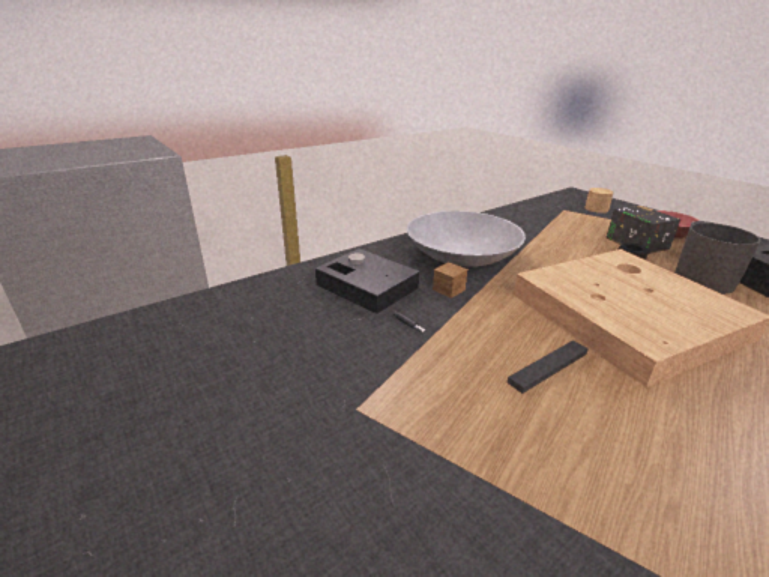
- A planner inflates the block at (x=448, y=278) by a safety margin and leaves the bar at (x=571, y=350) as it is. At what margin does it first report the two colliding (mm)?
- 151 millimetres.
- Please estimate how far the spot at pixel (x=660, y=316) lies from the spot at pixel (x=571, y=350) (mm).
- 111 millimetres.
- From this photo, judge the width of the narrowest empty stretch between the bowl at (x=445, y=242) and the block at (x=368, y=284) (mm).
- 46 millimetres.
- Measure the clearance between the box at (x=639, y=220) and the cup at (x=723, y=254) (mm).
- 56 millimetres.
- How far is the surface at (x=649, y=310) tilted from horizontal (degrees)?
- 0 degrees.
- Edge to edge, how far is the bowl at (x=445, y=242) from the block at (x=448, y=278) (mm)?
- 12 millimetres.
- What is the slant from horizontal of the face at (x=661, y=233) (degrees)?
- 90 degrees.
